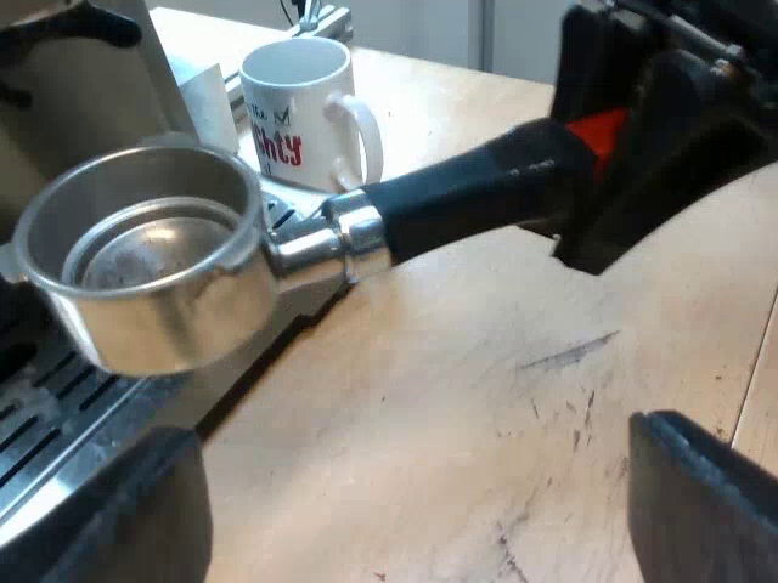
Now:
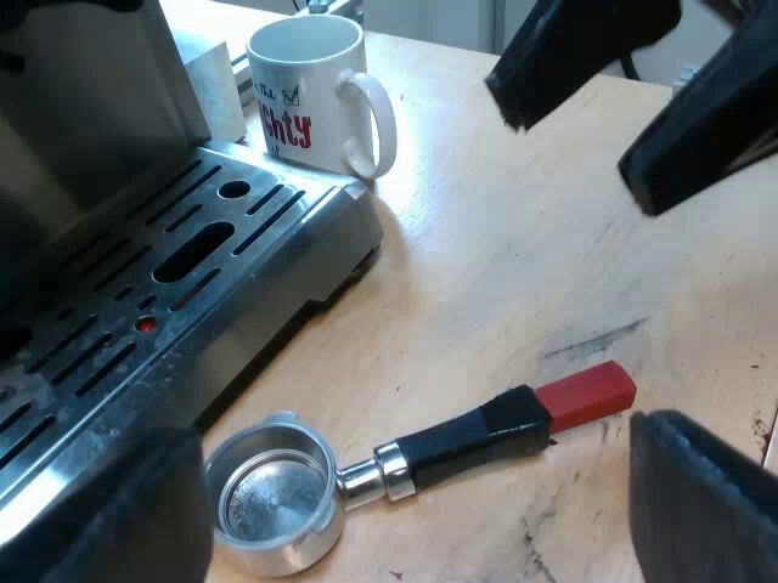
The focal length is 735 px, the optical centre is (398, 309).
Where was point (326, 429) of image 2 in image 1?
[315, 437]
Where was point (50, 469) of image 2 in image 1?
[56, 479]
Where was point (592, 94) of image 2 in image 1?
hidden
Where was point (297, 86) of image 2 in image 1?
[287, 108]
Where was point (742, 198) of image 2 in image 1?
[711, 215]
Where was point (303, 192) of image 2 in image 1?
[293, 210]
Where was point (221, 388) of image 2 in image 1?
[216, 399]
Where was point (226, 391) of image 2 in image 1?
[220, 402]
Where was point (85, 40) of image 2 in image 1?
[86, 69]
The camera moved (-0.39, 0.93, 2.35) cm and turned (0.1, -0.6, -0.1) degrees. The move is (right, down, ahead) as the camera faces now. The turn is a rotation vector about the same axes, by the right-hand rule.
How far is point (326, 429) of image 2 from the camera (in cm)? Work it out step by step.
In image 1: (315, 437)
Lens distortion: small
With the camera's turn undone = (315, 437) rotated by (-0.1, 0.6, 0.1) degrees = (323, 438)
Parallax in y = 438 - 429 = 9 px, too small to triangulate
Estimated depth ≈ 37.8 cm
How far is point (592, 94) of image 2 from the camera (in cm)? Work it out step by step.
In image 1: hidden, so can't triangulate
Estimated depth ≈ 62.2 cm
